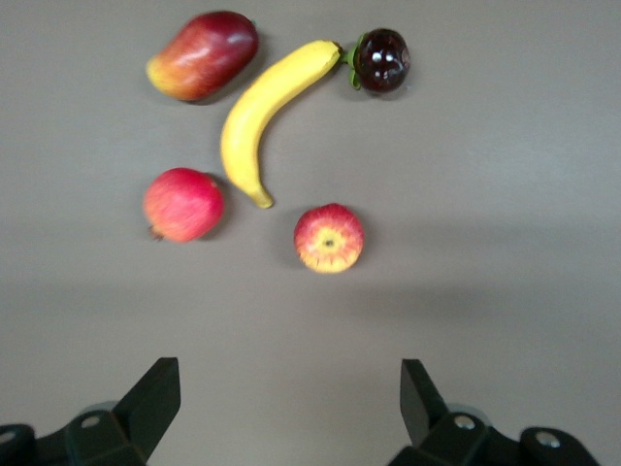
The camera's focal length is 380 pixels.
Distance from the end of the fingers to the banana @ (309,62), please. 32.6 centimeters
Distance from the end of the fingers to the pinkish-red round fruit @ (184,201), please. 25.8 centimeters
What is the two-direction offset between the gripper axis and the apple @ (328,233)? 2.5 centimeters right, 4.7 centimeters up
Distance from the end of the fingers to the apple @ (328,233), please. 22.7 centimeters
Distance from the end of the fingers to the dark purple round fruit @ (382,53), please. 32.2 centimeters
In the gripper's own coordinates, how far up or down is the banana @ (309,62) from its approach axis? 22.1 centimeters up
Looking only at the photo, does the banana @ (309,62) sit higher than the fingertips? yes
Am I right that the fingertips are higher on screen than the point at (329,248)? no
